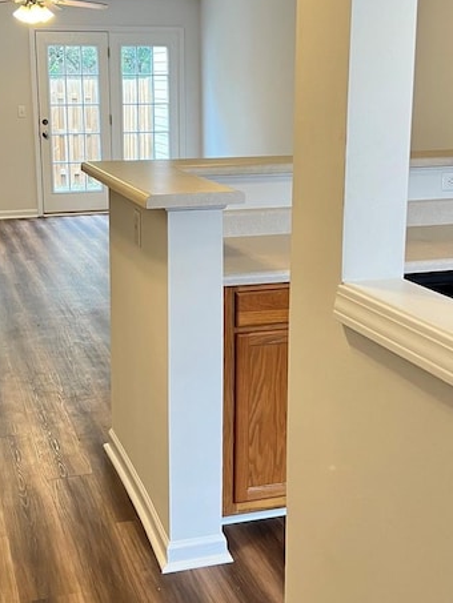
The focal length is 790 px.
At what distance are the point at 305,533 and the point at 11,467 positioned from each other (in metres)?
1.80

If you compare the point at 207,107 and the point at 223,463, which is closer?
the point at 223,463

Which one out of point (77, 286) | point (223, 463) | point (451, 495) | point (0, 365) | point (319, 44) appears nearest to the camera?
point (451, 495)

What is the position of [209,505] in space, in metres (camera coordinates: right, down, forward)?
(-0.05, 0.63, 2.50)

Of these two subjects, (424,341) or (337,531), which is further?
(337,531)

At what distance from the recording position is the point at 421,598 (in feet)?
3.89

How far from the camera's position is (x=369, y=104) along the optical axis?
49.7 inches

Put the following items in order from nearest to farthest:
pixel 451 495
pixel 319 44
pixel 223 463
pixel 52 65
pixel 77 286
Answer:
pixel 451 495 → pixel 319 44 → pixel 223 463 → pixel 77 286 → pixel 52 65

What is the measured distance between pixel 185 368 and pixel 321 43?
1.27 m

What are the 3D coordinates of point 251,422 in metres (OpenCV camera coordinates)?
(0.08, 0.39, 2.59)

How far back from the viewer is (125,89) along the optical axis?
8427mm

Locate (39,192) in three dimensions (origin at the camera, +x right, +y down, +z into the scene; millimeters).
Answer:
(-2007, -1173, 8290)

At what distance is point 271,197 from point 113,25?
5.97 metres

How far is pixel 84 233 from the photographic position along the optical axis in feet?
24.3

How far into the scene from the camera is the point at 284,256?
2629mm

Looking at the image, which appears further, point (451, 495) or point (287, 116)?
point (287, 116)

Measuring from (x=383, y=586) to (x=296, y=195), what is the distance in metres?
0.68

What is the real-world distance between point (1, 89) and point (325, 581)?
24.4ft

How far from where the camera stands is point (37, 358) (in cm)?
418

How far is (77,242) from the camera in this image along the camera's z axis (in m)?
7.00

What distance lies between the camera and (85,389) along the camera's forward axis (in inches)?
150

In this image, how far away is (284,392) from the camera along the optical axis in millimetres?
2575

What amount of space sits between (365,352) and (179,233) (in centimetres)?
104
